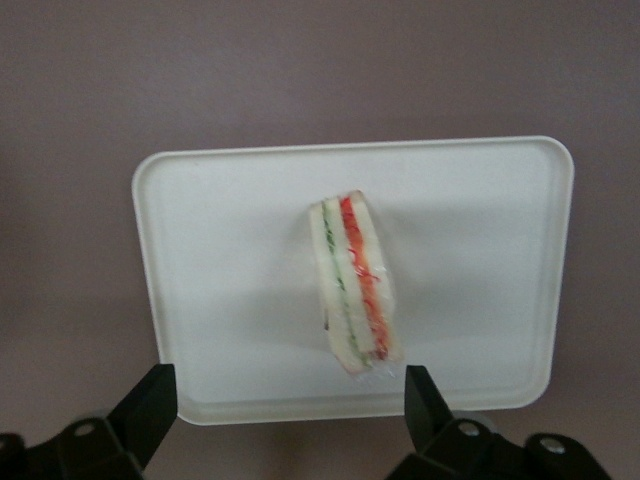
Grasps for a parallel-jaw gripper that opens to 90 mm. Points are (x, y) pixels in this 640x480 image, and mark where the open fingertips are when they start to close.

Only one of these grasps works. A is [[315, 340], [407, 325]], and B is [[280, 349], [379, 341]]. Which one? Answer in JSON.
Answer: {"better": "A", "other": "finger_hits_object"}

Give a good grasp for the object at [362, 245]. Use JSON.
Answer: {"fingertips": [[308, 290], [398, 273]]}

